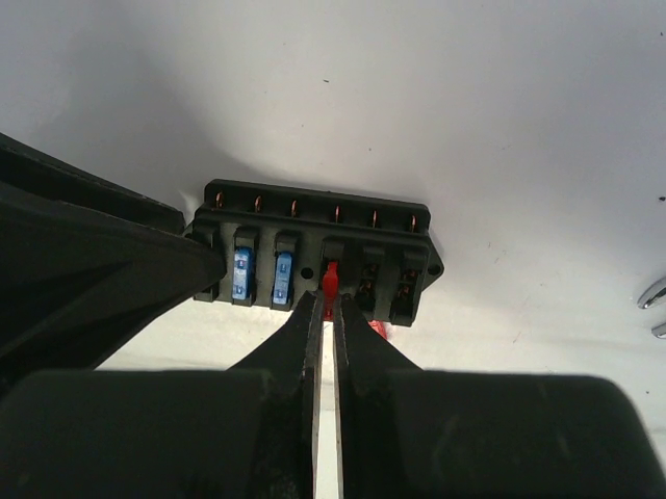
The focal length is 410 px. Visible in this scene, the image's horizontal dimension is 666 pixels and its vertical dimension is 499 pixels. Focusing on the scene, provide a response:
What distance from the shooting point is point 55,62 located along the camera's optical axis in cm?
16.1

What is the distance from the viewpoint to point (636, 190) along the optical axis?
0.17 meters

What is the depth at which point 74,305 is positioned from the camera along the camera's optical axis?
11.5 cm

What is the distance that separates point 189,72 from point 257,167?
0.147 ft

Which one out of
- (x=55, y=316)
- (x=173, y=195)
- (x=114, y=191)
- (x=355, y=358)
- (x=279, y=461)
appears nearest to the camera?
(x=279, y=461)

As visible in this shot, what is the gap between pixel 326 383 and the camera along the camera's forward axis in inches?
4.04

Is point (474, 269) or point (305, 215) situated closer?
point (305, 215)

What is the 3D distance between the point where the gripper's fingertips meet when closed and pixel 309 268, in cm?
1.8

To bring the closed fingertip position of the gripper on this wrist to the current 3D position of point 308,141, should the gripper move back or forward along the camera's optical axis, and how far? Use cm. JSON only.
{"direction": "forward", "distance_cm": 1.9}

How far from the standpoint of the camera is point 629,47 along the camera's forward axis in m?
0.15

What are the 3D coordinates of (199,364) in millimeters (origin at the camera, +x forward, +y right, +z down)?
(214, -72, 59)

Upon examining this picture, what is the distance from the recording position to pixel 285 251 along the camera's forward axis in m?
0.15

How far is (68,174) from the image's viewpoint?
14.2 centimetres

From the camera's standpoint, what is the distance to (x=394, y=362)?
8.3 cm

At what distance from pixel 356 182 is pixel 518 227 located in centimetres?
7.3

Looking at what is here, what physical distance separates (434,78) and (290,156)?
0.06 m

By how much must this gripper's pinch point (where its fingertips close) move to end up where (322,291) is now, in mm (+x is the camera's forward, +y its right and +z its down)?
(-5, 1, -4)

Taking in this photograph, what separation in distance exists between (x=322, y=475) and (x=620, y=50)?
25.5 cm

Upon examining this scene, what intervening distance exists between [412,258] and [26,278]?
0.12 meters

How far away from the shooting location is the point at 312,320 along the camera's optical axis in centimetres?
11.0

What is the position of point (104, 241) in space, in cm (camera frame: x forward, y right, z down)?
(11.4, -6.5, -0.3)

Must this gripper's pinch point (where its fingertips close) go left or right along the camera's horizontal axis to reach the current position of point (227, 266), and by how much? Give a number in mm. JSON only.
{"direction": "left", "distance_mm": 38}

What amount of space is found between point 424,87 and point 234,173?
85 millimetres

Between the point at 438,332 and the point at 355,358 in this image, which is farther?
the point at 438,332

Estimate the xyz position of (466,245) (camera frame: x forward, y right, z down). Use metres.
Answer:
(0.181, 0.058, -0.003)

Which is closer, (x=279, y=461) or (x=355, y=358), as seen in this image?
(x=279, y=461)

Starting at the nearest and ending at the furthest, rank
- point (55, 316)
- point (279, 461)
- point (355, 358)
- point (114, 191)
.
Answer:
point (279, 461) → point (355, 358) → point (55, 316) → point (114, 191)
